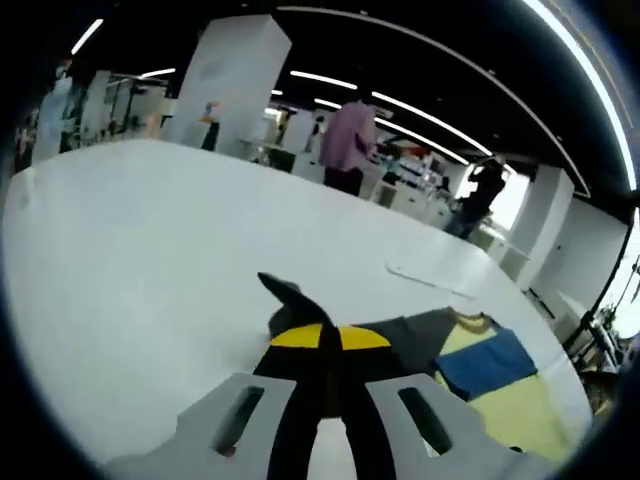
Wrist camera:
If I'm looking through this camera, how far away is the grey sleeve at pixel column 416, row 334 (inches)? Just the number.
11.0
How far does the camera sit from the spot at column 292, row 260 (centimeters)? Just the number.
36.4
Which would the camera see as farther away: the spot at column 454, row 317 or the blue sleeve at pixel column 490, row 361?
spot at column 454, row 317
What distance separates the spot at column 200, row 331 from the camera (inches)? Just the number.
7.1
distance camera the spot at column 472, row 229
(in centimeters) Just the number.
197.8
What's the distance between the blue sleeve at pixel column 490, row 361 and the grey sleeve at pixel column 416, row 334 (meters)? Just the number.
0.169
